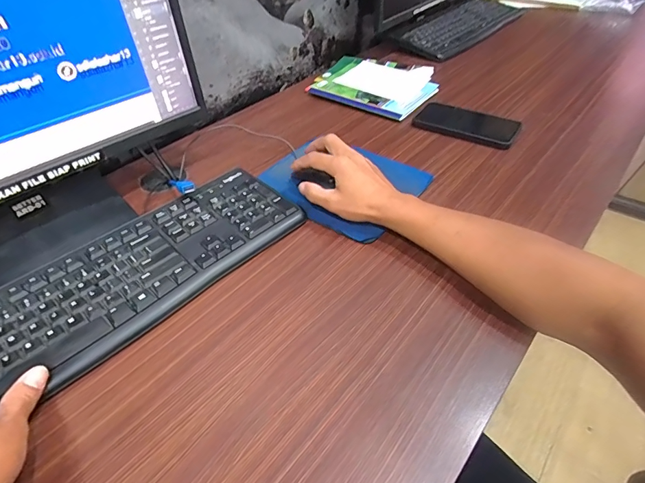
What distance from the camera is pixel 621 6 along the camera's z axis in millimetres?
1237

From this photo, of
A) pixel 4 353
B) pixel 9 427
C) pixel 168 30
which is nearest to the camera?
pixel 9 427

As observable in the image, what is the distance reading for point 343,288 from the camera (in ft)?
1.366

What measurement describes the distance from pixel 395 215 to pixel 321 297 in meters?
0.123

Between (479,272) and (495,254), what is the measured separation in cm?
2.5

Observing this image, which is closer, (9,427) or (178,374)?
(9,427)

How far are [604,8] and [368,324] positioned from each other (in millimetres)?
1504

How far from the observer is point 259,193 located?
20.06 inches

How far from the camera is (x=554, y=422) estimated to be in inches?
41.70

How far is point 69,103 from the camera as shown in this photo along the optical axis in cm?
44.3

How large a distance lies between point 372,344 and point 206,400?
157mm

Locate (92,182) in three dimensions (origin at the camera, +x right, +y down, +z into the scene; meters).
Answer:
(-0.331, -0.086, 0.562)

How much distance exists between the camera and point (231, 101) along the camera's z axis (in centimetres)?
75.8

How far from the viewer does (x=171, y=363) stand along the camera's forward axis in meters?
0.362

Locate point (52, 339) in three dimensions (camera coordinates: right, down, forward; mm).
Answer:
(-252, 92, 364)

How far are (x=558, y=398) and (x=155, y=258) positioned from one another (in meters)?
1.112

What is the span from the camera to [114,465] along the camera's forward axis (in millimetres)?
302

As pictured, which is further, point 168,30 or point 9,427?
point 168,30

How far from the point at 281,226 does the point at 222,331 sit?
147 mm

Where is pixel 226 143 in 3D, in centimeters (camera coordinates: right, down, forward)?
(-15.1, -15.5, 61.3)

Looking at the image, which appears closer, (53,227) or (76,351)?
(76,351)

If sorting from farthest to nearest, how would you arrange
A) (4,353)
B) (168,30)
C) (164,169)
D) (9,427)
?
1. (164,169)
2. (168,30)
3. (4,353)
4. (9,427)

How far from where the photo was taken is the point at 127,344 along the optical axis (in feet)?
1.219
